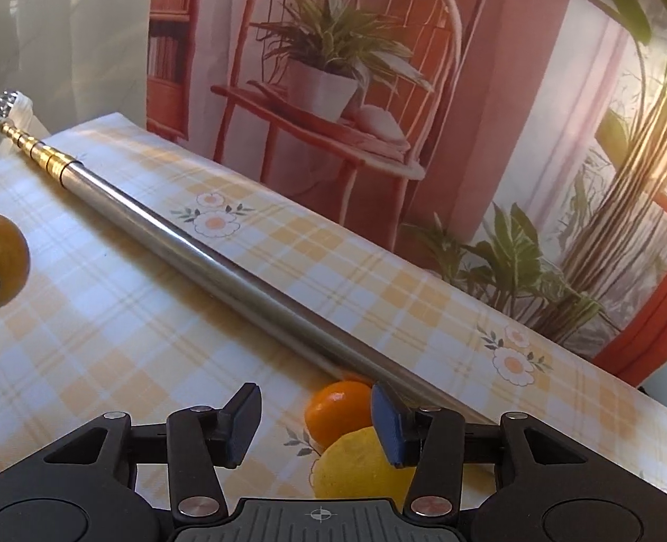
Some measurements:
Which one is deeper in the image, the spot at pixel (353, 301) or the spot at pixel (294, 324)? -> The spot at pixel (353, 301).
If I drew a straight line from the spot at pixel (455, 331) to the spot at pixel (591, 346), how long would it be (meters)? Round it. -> 0.48 meters.
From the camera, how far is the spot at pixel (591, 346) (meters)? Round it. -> 0.62 meters.
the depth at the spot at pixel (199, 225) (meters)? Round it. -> 0.36 meters.
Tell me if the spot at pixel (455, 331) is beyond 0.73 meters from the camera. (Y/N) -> N.
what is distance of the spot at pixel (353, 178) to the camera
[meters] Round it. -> 0.74 meters.
